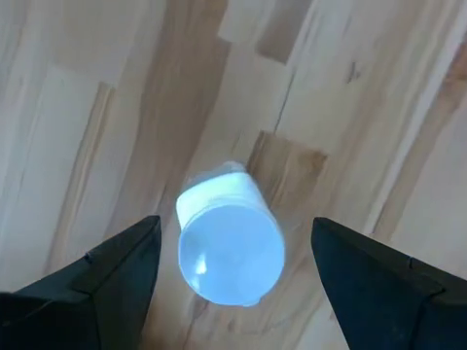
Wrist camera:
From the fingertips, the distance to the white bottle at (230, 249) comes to 1.1 cm.
